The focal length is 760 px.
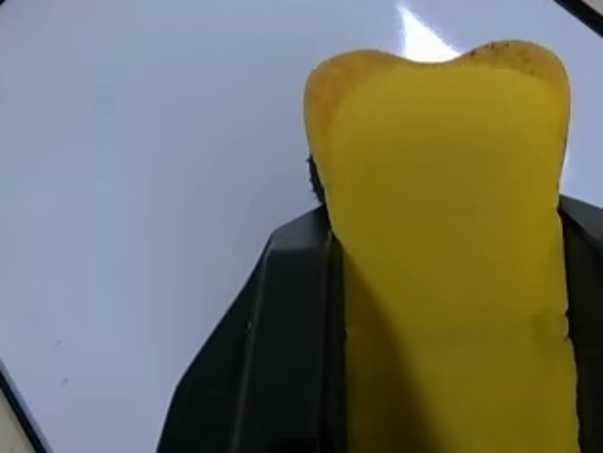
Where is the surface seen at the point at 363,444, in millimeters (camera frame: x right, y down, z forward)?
(7, 23, 82)

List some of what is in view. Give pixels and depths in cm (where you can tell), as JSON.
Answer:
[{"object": "whiteboard", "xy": [148, 85]}, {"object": "eraser", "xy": [452, 275], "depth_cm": 8.3}]

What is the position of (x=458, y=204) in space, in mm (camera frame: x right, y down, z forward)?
(18, -2, 84)

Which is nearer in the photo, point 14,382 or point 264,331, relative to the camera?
point 264,331

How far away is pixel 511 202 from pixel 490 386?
0.020 m

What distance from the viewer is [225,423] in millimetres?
67

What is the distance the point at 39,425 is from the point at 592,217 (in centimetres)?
19.5

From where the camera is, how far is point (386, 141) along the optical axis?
85mm

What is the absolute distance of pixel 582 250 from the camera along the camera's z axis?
3.21 inches

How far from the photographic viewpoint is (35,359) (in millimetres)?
240

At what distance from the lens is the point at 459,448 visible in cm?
8.2

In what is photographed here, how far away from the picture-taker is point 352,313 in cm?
8.4

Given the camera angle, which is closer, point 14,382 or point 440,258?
point 440,258

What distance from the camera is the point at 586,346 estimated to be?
0.080 metres

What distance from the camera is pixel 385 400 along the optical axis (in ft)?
0.272

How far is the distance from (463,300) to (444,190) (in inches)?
0.48
